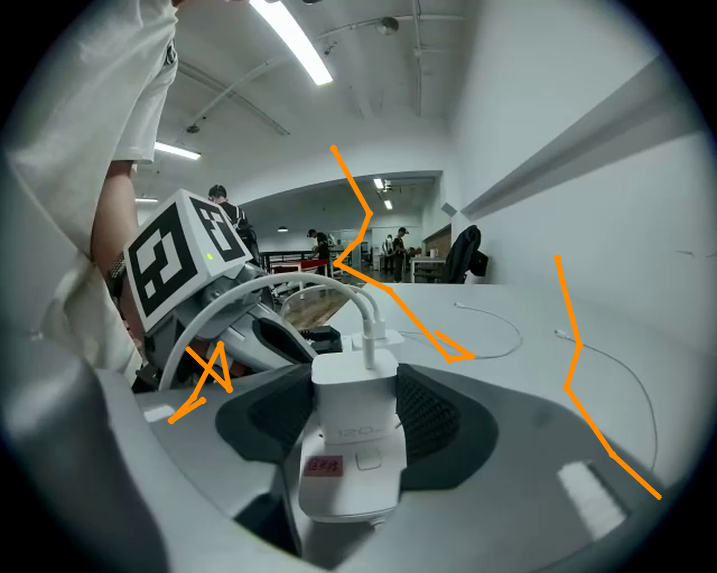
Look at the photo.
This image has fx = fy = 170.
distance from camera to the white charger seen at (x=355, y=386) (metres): 0.09
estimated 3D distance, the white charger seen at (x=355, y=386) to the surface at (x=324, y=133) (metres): 3.78
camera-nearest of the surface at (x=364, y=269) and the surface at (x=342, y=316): surface at (x=342, y=316)
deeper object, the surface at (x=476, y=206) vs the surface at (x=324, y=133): surface at (x=324, y=133)
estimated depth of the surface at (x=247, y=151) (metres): 2.92
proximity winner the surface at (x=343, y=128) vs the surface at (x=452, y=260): surface at (x=452, y=260)
